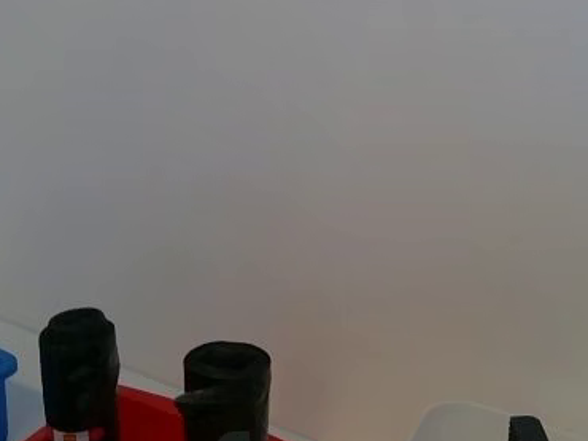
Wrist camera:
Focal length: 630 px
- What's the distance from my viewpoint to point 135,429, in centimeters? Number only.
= 46.0
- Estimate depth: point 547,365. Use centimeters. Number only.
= 41.2
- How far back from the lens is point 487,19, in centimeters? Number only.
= 37.2
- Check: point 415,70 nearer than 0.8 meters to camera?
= yes
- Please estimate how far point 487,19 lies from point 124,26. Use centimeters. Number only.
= 27.2
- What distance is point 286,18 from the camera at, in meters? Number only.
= 0.433
